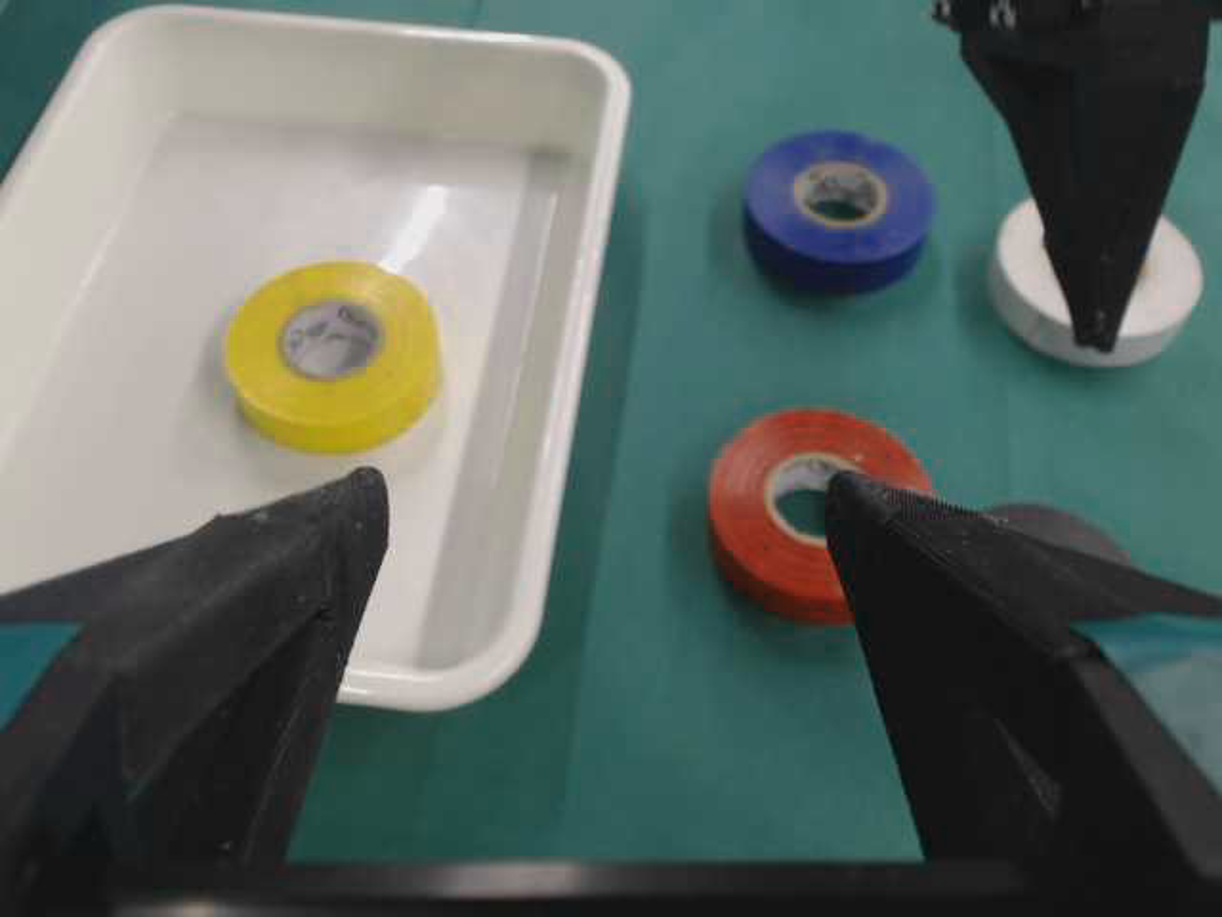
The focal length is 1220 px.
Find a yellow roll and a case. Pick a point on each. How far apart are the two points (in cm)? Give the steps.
Yellow roll: pixel (411, 344), depth ≈ 42.7 cm
Case: pixel (155, 251), depth ≈ 48.5 cm
Gap across the image ≈ 11.9 cm
Depth gap = 48.5 - 42.7 = 5.8 cm
Straight-line distance = sqrt(gap across the image^2 + depth gap^2) = sqrt(11.9^2 + 5.8^2) = 13.2 cm
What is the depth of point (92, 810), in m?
0.09
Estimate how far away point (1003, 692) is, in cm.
11.1
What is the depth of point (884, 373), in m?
0.45
